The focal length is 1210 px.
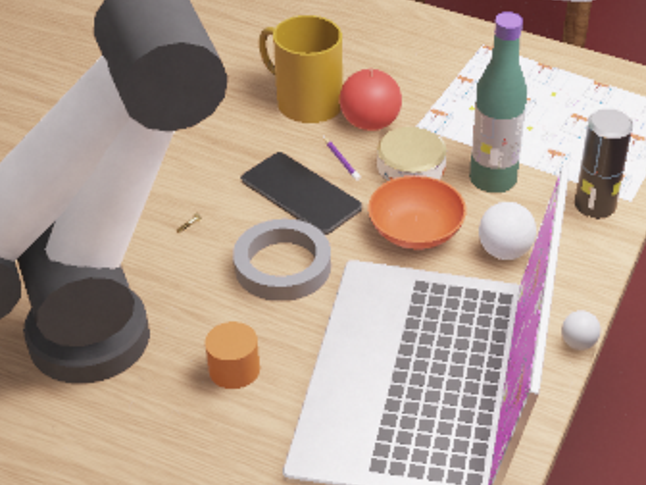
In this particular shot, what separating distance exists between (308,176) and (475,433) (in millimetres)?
434

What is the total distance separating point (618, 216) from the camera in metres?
1.446

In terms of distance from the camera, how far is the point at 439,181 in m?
1.446

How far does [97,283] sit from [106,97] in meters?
0.195

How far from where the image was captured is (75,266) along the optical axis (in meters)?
1.207

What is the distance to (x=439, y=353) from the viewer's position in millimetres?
1282

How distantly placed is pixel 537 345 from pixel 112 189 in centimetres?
41.6

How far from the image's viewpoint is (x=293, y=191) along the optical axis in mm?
1477

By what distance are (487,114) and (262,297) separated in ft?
1.093

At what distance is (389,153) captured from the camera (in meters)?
1.484

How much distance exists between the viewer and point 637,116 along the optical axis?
1.584 meters

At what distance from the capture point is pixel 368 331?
51.50 inches

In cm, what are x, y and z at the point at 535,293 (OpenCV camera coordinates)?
(20.5, 4.9, 116.3)

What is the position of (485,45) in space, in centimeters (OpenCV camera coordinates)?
(22.7, -27.8, 170.2)

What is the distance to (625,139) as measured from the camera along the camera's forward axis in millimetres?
1358

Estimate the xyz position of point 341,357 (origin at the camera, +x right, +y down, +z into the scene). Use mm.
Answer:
(19, 120, 1284)

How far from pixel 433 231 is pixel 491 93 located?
0.577 feet
